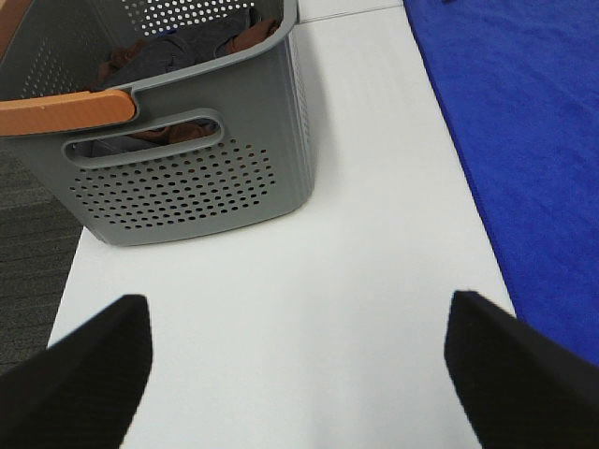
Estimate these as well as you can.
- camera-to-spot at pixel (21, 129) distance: 12.6 inches.
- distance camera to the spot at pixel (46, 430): 2.9 inches.
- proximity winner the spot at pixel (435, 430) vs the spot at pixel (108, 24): The spot at pixel (435, 430).
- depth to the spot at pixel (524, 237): 16.1 inches.
